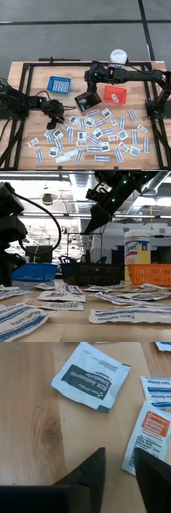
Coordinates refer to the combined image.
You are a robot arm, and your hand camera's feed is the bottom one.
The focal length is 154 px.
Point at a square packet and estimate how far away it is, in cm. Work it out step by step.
Location: (91, 376)
Endpoints: (65, 363), (118, 392)
Size in the image = sqrt((118 - 65)^2 + (392 - 363)^2) = 60 px
Physical size ≈ 4.8 cm
Distance = focal length * physical size / size in the image = 154 * 4.8 / 60 = 12.3 cm
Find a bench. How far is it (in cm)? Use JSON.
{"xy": [11, 427], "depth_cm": 10.1}
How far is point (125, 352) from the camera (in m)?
0.14
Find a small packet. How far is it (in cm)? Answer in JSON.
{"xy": [150, 434], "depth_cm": 12.6}
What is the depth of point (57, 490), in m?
0.04
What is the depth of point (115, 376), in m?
0.13
